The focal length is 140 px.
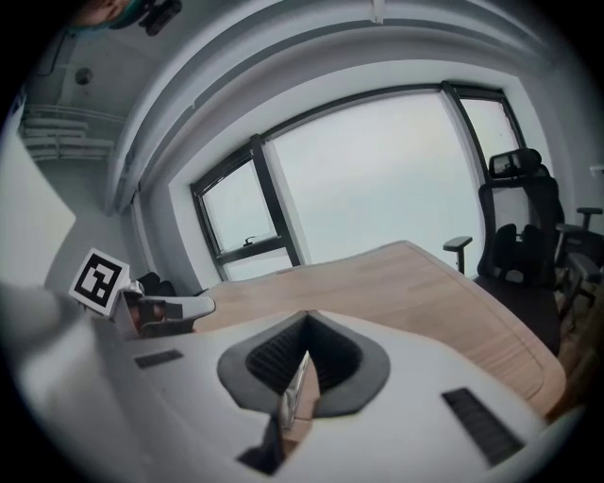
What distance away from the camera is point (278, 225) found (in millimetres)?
1102

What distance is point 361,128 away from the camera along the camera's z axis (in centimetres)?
86.5

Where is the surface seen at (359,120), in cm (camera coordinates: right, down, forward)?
(41.5, -90.2, 85.2)

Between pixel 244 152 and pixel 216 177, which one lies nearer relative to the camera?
pixel 244 152

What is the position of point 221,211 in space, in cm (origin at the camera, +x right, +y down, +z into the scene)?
(-84.5, -28.2, 132.2)

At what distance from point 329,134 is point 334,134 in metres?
0.036

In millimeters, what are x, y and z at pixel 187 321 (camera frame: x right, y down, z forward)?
(-148, 104, 136)

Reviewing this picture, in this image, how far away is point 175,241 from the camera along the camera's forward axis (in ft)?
3.709

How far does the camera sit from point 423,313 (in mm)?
227

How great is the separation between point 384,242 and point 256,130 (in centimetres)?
133.0

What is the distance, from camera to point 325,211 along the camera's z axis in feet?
3.559

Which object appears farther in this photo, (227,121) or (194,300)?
(227,121)

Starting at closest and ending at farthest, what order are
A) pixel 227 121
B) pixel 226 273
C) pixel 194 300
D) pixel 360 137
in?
pixel 194 300
pixel 227 121
pixel 360 137
pixel 226 273

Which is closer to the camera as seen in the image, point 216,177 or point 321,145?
point 321,145

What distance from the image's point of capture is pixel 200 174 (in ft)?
3.862

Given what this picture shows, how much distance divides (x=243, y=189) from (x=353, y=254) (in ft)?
3.644

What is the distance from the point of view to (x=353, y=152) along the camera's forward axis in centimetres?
92.8

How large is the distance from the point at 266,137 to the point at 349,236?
105.7 centimetres

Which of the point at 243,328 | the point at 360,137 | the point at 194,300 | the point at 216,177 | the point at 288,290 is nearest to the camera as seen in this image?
the point at 243,328

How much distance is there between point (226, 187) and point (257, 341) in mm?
1499

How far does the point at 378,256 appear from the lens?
1.972ft

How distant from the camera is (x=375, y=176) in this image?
92.7 centimetres

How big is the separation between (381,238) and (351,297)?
2.576 ft
